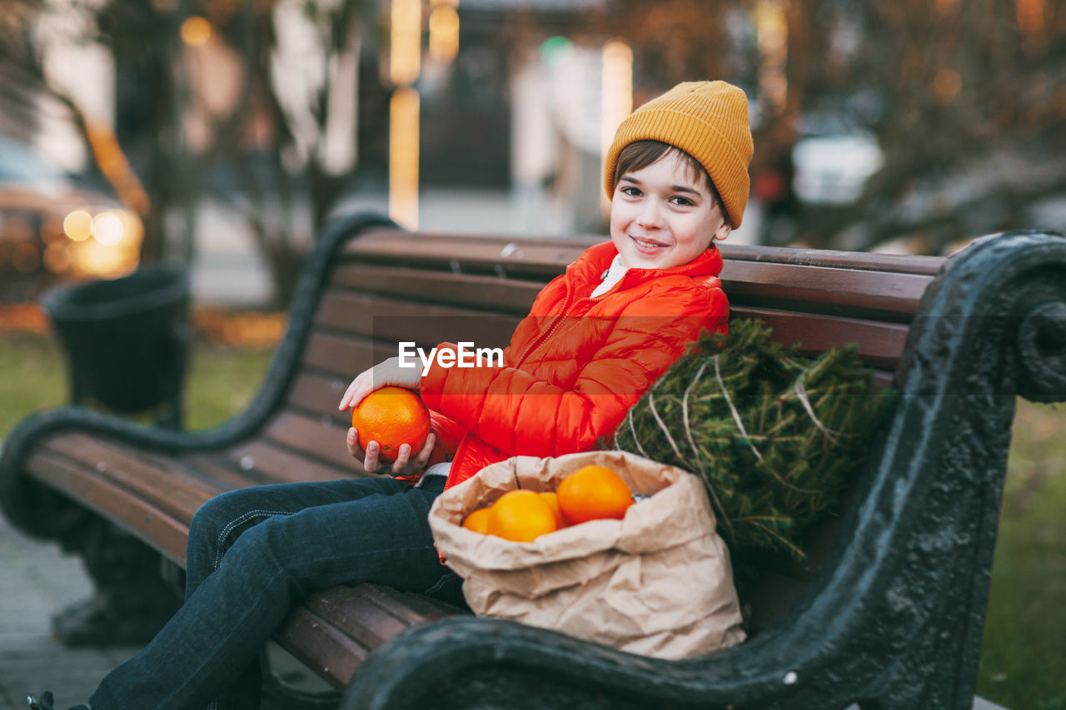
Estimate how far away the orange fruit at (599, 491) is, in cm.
205.9
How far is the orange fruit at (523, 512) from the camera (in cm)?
206.1
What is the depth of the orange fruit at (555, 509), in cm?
211.9
